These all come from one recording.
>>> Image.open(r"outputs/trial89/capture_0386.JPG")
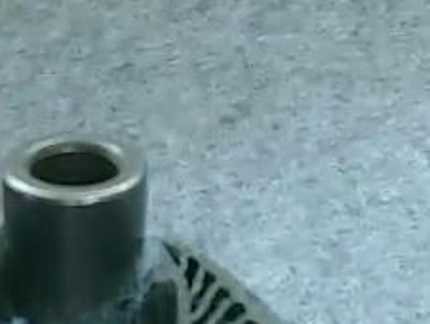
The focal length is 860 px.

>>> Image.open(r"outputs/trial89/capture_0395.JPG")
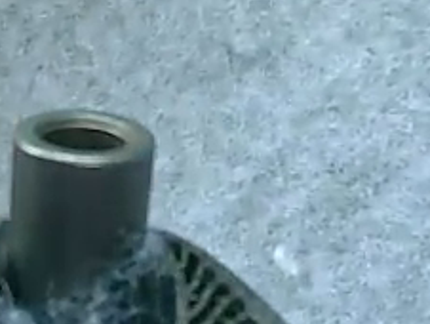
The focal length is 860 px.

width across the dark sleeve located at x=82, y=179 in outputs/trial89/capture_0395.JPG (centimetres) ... 2
